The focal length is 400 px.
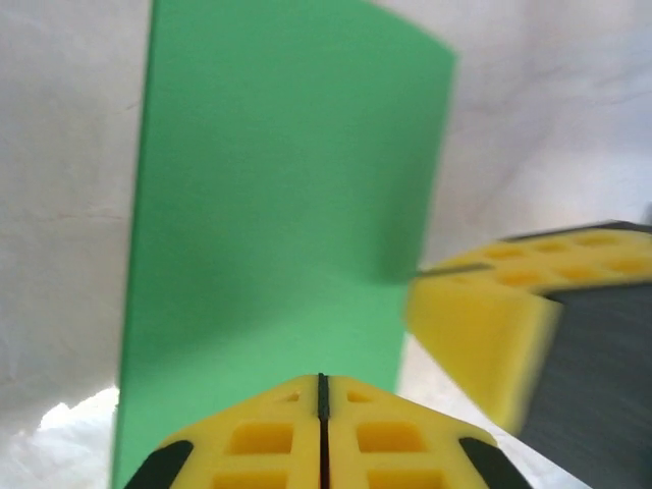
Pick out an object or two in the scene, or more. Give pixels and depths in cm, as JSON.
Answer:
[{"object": "paper", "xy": [275, 205], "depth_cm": 11.4}]

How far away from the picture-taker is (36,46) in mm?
76

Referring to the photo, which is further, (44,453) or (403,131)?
(403,131)

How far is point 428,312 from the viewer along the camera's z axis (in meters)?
0.11

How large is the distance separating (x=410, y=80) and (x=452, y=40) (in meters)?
0.03

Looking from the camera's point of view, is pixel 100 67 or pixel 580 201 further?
pixel 580 201

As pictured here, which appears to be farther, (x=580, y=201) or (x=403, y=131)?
(x=580, y=201)

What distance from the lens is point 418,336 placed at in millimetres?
113

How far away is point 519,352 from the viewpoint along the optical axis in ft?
0.29

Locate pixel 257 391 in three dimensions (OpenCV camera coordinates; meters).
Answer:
(-0.019, 0.045, 0.123)

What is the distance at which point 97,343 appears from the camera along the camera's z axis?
9.3 centimetres

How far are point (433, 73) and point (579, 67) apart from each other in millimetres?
108

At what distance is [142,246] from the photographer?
0.312 ft

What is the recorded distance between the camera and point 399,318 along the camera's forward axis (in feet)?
0.51

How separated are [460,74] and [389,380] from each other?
12.0 centimetres

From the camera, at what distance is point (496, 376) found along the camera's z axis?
0.09 meters

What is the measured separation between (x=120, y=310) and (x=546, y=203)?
200mm

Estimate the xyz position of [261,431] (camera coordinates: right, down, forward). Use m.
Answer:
(-0.010, 0.033, 0.070)
